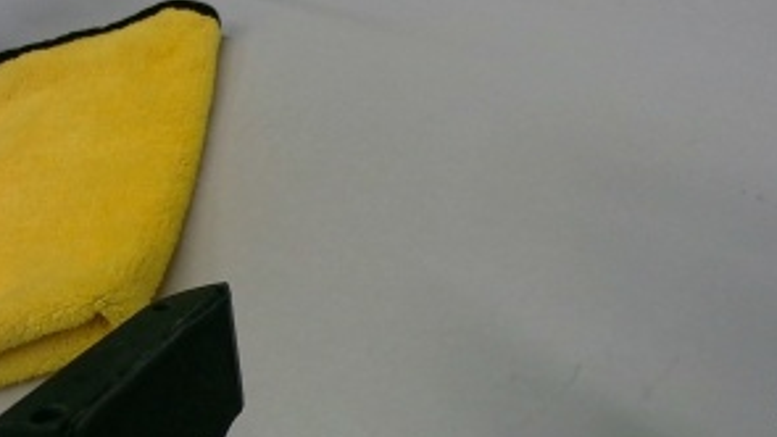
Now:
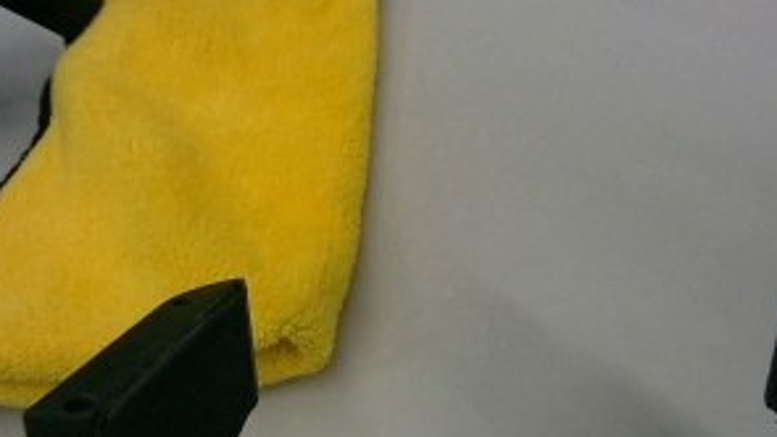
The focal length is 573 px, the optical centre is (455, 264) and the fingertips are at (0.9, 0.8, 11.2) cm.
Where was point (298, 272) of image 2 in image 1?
[116, 260]
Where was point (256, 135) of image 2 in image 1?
[104, 159]
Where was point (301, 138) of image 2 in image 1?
[142, 158]
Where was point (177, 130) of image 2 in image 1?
[32, 160]
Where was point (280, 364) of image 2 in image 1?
[92, 338]
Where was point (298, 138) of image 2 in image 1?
[139, 160]
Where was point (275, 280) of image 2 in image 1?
[93, 265]
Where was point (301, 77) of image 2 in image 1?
[146, 109]
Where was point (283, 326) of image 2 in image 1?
[95, 301]
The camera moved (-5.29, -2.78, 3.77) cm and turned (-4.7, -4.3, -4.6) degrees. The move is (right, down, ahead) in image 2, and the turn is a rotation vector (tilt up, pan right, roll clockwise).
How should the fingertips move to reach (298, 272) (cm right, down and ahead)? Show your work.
Same point in image 1: (116, 260)
Lens distortion: small
Without the rotation = (116, 260) rotated by (4.7, 4.3, 4.6) degrees = (173, 189)
Disparity in x = 173 - 298 = -125 px
Pixels from centre = 173 - 455 = -282 px
Depth = (focal length * move right - pixels from centre * move ahead) / disparity = (573 * (-5.29) - (-282) * 3.77) / (-125) = (-3031.17 - (-1063.14)) / (-125) = -1968.03 / (-125) = 15.7 cm
Right of the camera = (x - centre x) * depth / focal length = (298 - 455) * 15.7 / 573 = -4.3 cm
Down from the camera = (y - centre y) * depth / focal length = (272 - 264) * 15.7 / 573 = 0.2 cm
Offset = (right, down, depth) - fingertips = (-4.3, 0.2, 15.7) - (0.9, 0.8, 11.2) = (-5.2, -0.6, 4.5) cm
Between the fingers? no
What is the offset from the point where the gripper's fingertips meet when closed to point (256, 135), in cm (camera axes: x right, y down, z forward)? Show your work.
Same point in image 1: (104, 159)
Lens distortion: small
Without the rotation = (104, 159) rotated by (4.7, 4.3, 4.6) degrees = (165, 89)
Disparity in x = 165 - 256 = -91 px
Pixels from centre = 165 - 455 = -290 px
Depth = (focal length * move right - pixels from centre * move ahead) / disparity = (573 * (-5.29) - (-290) * 3.77) / (-91) = (-3031.17 - (-1093.3)) / (-91) = -1937.87 / (-91) = 21.3 cm
Right of the camera = (x - centre x) * depth / focal length = (256 - 455) * 21.3 / 573 = -7.4 cm
Down from the camera = (y - centre y) * depth / focal length = (135 - 264) * 21.3 / 573 = -4.8 cm
Offset = (right, down, depth) - fingertips = (-7.4, -4.8, 21.3) - (0.9, 0.8, 11.2) = (-8.3, -5.6, 10.1) cm
Between the fingers? no
